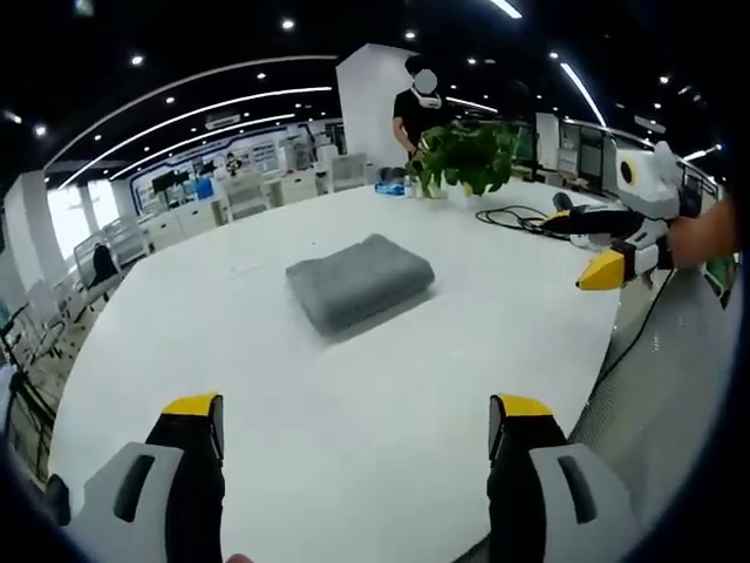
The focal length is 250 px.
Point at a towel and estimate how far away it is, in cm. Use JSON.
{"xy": [360, 282], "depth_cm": 33.7}
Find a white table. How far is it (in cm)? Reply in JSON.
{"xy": [353, 399], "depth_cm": 22.3}
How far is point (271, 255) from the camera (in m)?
0.56
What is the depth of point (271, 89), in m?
3.74
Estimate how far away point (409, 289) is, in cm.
35.2
